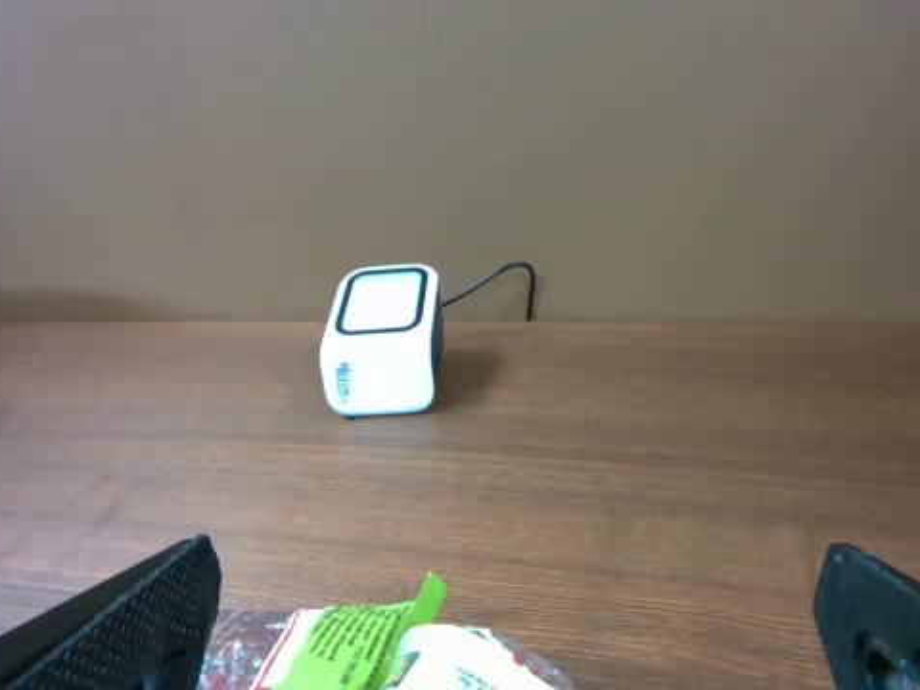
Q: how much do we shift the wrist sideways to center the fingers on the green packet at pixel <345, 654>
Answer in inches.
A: 2.9 in left
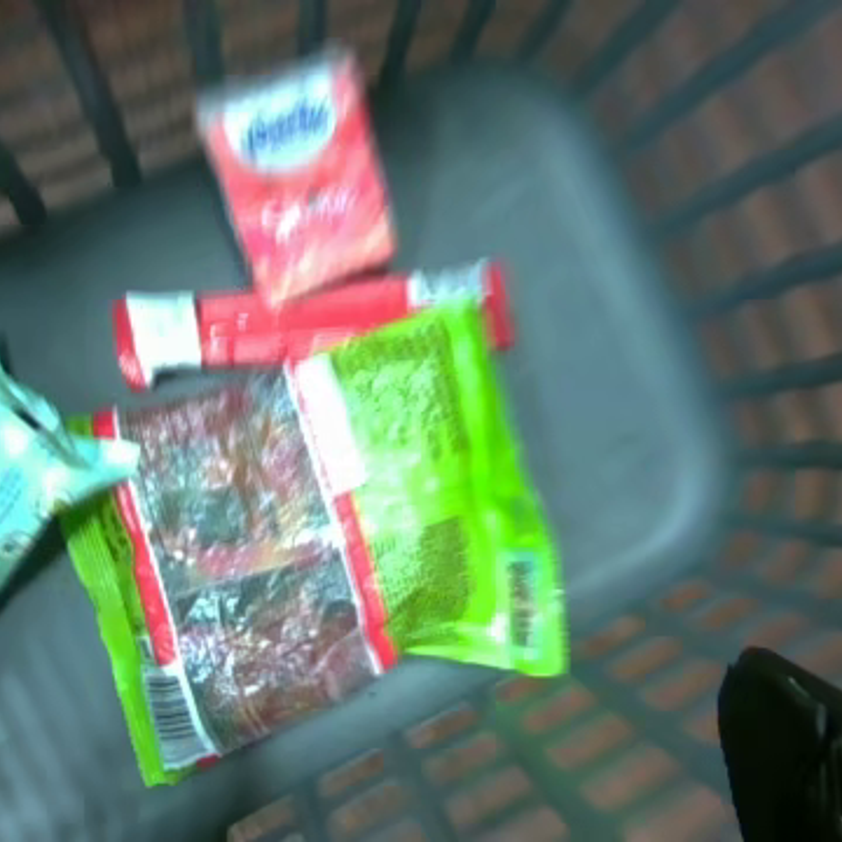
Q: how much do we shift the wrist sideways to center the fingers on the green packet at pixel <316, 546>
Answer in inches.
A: 0.4 in left
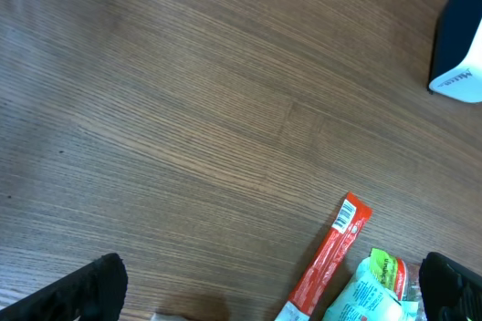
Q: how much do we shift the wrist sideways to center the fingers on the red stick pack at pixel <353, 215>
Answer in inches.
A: 3.3 in right
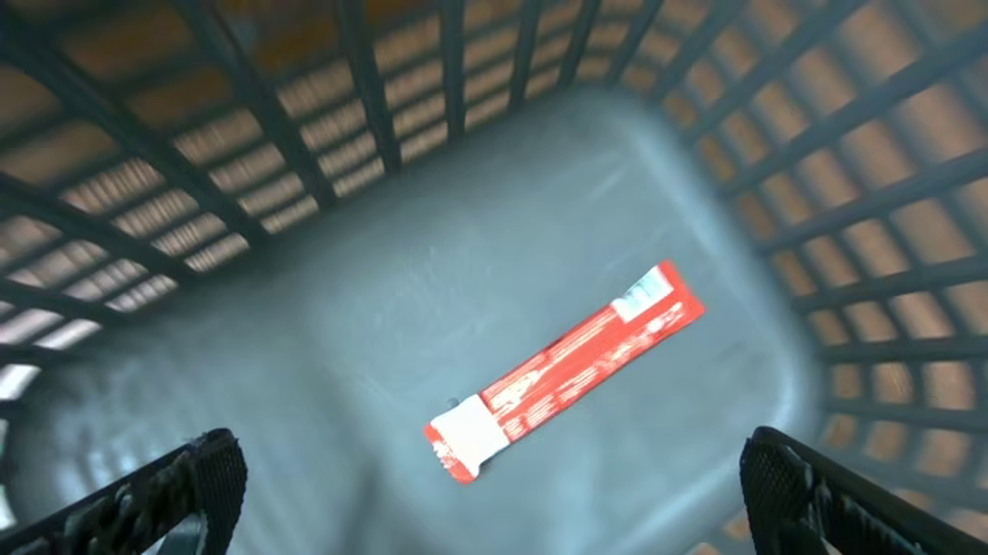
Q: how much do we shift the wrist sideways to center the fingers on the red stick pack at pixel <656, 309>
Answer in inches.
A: 3.4 in right
